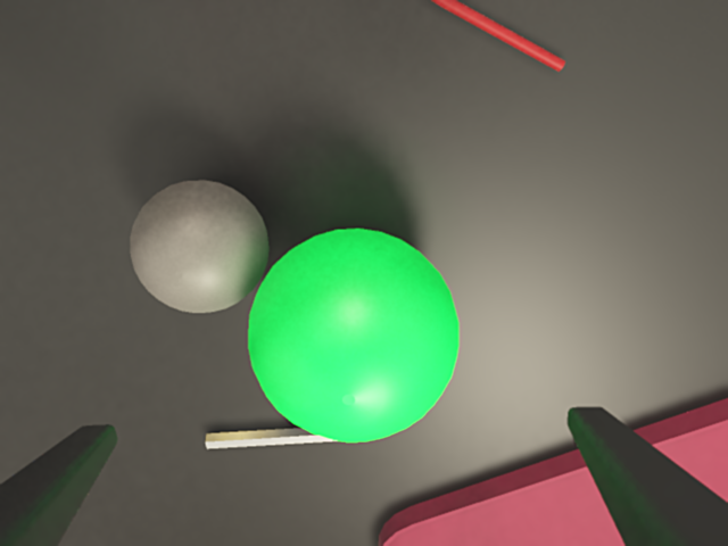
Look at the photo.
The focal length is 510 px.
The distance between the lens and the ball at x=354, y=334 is 13.2 cm.
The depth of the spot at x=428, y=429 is 22.4 cm.
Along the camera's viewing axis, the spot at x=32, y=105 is 17.0 cm out.
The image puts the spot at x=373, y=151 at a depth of 17.4 cm.
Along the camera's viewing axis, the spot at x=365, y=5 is 15.5 cm out.
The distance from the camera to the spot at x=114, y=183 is 18.1 cm.
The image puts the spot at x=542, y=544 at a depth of 24.9 cm.
